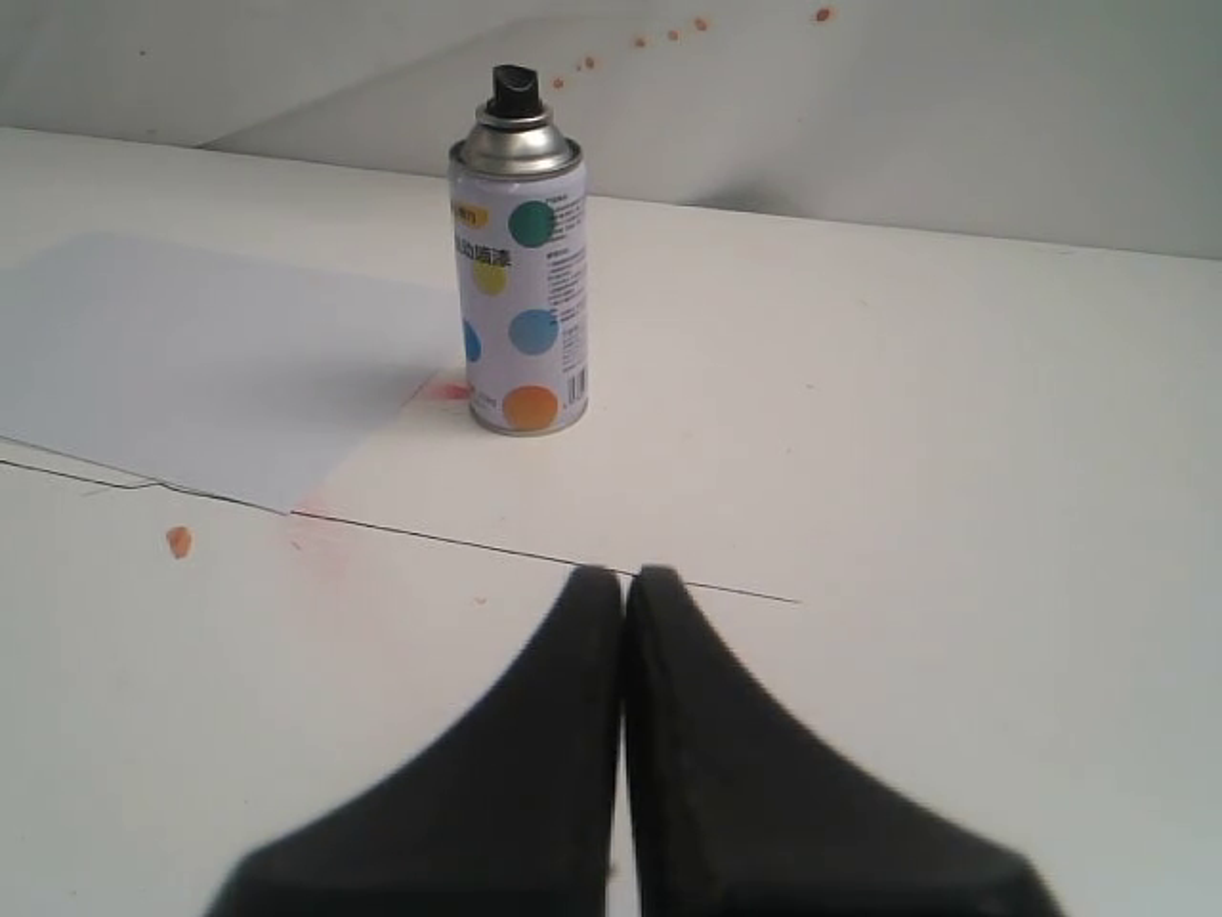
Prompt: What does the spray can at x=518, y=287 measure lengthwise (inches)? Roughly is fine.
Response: around 7 inches

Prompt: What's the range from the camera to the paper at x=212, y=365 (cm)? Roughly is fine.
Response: 51 centimeters or so.

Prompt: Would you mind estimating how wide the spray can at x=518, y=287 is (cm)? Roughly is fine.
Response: That'd be about 6 centimeters.

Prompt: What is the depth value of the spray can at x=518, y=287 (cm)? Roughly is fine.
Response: The spray can at x=518, y=287 sits about 42 centimeters away.

